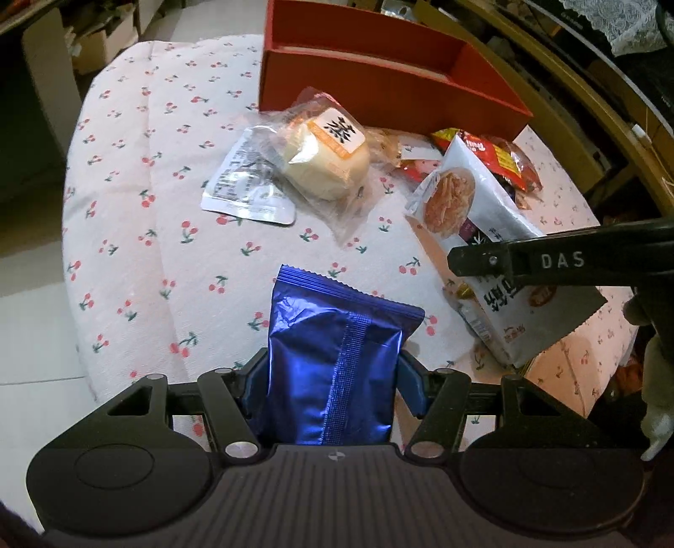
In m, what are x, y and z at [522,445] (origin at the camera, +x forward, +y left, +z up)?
(0.054, -0.041, -0.036)

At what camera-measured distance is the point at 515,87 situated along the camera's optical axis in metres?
0.435

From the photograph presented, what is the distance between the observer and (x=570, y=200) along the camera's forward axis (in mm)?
339

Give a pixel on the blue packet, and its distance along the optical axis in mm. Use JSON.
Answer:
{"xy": [333, 358], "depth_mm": 137}

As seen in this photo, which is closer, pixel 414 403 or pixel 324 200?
pixel 414 403

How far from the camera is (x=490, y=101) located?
247 millimetres

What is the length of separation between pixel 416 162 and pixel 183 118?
0.210 meters

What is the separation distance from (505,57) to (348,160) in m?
0.583

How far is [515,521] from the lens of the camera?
0.115ft

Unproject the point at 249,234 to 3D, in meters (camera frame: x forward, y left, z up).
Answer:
(0.199, 0.057, 0.033)

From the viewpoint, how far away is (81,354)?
137 mm

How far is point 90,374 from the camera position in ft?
0.431

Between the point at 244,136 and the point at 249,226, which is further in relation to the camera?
the point at 244,136

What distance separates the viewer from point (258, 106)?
0.834ft

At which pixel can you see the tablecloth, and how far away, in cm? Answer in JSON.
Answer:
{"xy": [139, 177], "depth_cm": 19.1}

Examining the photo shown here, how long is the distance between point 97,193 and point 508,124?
1.285 feet

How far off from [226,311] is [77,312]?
9.8 centimetres

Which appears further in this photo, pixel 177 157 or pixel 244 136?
pixel 244 136

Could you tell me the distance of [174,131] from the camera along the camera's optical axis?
22.0 centimetres
